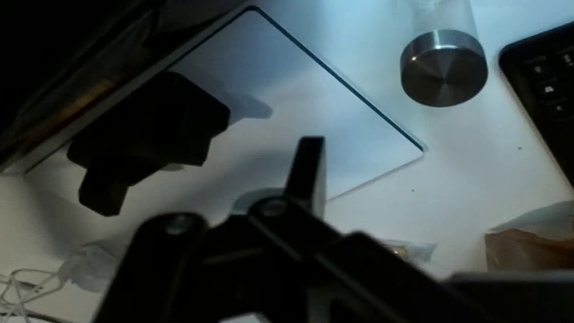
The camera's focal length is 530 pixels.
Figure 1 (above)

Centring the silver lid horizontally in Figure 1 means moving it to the left.
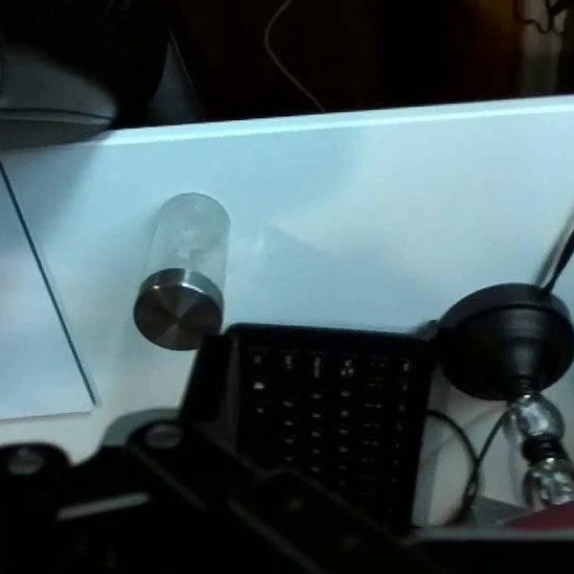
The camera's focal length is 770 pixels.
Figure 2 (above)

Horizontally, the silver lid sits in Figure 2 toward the left.
